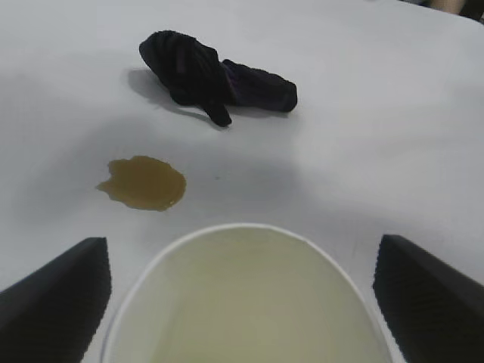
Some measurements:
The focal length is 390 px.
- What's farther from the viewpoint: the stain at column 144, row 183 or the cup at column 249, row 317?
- the stain
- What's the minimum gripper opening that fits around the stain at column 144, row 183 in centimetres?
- about 4.7 centimetres
